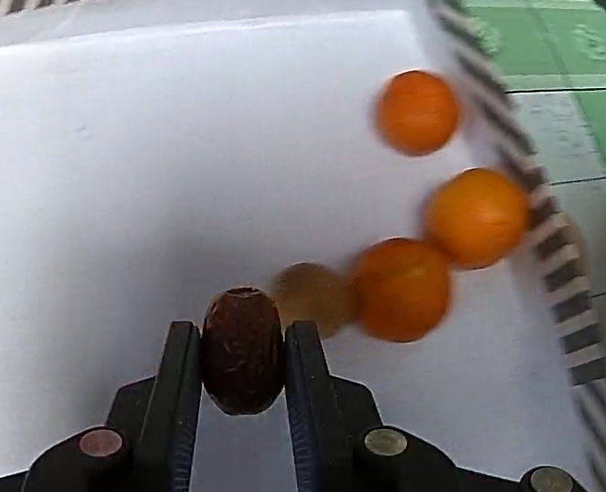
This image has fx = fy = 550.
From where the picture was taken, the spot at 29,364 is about 15.6 cm away.
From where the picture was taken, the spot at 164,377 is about 9.8 cm away.
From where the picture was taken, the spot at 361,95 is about 21.1 cm away.
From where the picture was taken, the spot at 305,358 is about 10.7 cm away.
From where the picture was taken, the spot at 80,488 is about 6.8 cm away.
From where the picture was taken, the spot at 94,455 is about 7.5 cm away.
